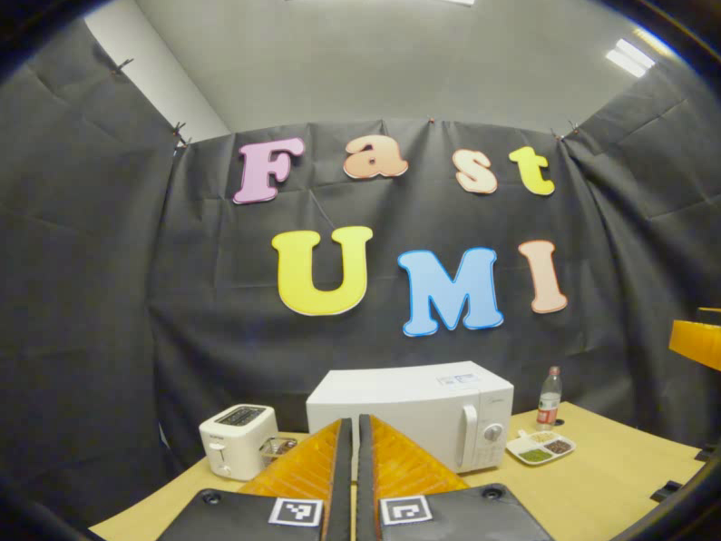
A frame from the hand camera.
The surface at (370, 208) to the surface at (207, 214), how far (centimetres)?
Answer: 65.8 centimeters
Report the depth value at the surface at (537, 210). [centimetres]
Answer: 109.8 centimeters
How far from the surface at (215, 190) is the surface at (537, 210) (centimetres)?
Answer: 140.2 centimeters
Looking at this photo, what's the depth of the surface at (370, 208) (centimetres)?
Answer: 108.0 centimeters
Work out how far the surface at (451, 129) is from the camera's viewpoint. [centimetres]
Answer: 122.3 centimeters
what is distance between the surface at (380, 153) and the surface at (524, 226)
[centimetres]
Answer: 70.7 centimeters
